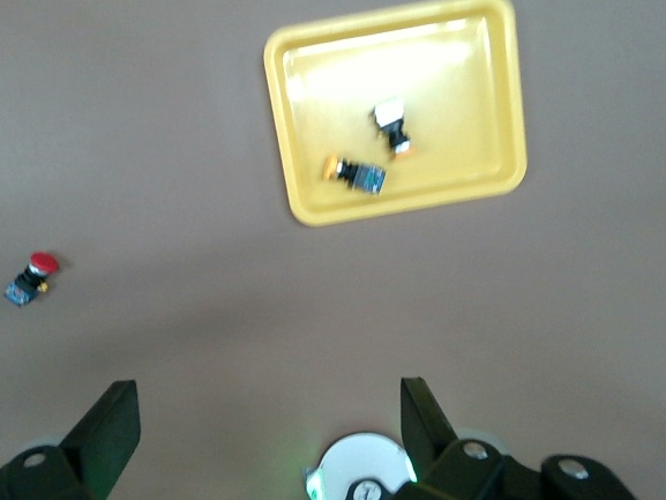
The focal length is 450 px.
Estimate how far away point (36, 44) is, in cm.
60.5
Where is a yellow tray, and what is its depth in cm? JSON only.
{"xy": [441, 54], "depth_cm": 61.0}
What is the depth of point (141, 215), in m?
0.649
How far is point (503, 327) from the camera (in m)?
0.684
